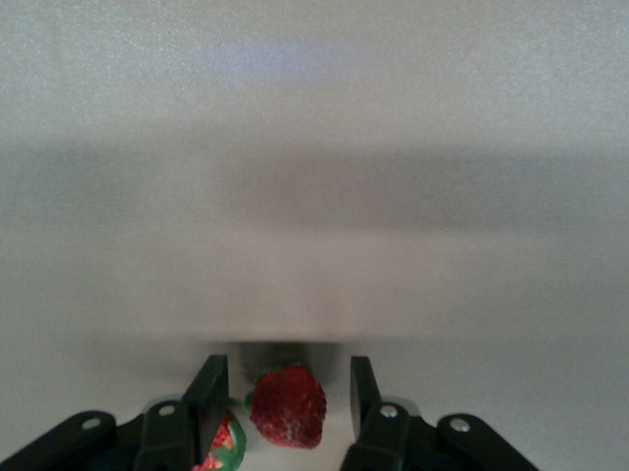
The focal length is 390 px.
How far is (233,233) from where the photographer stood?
15.1cm

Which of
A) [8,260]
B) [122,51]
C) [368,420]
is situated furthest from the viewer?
[8,260]

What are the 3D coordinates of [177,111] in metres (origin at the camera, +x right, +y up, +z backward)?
(-0.049, 0.044, -0.138)

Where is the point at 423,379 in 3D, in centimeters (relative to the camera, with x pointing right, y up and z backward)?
(4.8, -6.4, -17.1)

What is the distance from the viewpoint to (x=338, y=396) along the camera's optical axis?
174 mm

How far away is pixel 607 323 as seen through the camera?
0.534 ft

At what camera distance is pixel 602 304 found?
0.160 metres

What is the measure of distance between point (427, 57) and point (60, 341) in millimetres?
185

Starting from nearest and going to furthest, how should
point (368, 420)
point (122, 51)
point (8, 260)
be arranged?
point (368, 420), point (122, 51), point (8, 260)

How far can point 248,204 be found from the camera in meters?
0.148

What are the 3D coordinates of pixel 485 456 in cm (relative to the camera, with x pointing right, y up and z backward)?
(4.2, -5.4, -9.4)

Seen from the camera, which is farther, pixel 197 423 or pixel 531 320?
pixel 531 320

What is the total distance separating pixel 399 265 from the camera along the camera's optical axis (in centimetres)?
15.5

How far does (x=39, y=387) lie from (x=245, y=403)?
0.093 meters

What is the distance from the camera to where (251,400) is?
0.526 feet

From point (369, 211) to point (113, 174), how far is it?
9.7 centimetres

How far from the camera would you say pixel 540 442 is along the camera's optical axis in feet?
0.595

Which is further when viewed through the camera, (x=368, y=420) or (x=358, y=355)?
(x=358, y=355)

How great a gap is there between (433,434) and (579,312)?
96mm

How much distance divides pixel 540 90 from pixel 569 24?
0.072 feet

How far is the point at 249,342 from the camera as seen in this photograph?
16.6 centimetres

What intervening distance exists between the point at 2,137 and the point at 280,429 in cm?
14.8

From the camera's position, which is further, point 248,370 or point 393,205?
point 248,370
